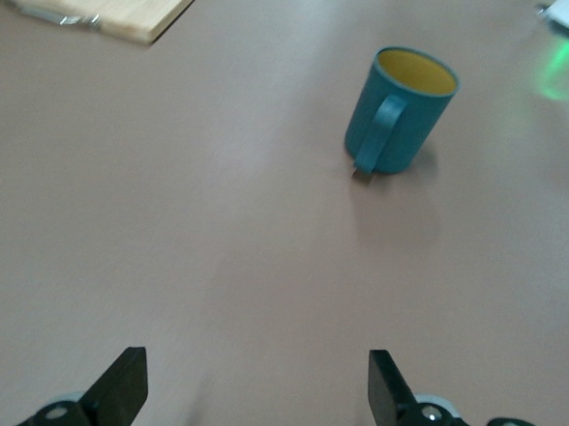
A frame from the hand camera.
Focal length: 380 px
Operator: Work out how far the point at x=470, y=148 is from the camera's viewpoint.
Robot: approx. 444 mm
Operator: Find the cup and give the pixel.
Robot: x=402, y=114
